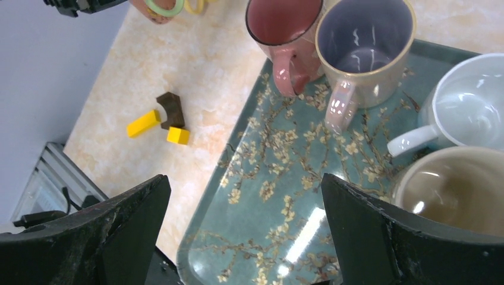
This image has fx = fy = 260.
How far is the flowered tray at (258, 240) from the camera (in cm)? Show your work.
Actual size ~ 22.5 cm
Edge pixels: (237, 122), (385, 196)
Size in the image = sqrt((385 - 237)**2 + (196 - 122)**2) = 165 px
Depth = focal length * actual size / size in the image = 260 * 22.5 / 165 = 35.5 cm
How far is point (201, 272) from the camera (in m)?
0.40
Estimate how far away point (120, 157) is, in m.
0.51
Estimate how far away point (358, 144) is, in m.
0.33
